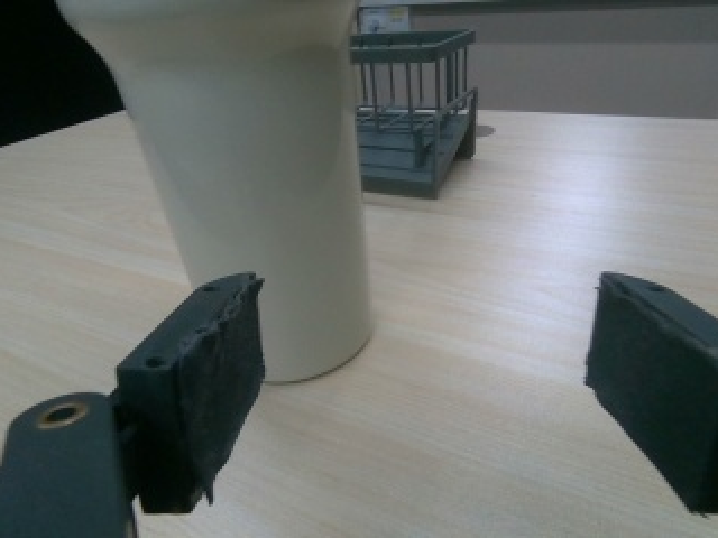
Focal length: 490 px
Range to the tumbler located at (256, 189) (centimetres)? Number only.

16.5

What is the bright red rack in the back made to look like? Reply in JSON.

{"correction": "the rack is not bright red", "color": "dark grey-green", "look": "a small rack with thin vertical bars"}

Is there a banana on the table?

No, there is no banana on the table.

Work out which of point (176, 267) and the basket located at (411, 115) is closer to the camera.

point (176, 267)

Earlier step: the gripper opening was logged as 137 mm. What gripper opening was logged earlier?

137 mm

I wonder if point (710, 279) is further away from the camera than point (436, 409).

yes

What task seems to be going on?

Possibly picking up or placing a cup-like object

